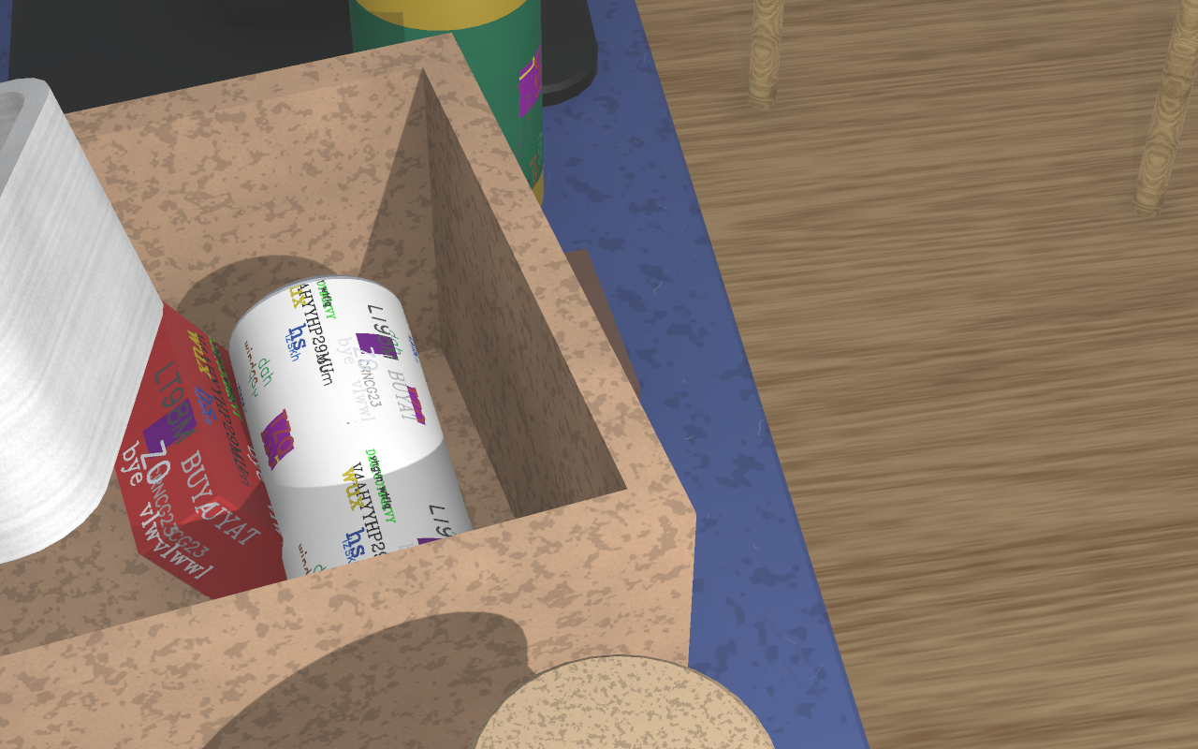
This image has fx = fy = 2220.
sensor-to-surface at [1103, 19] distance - 225 centimeters
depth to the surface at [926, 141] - 211 centimeters
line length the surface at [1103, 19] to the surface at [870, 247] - 43 centimeters
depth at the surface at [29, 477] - 50 centimeters
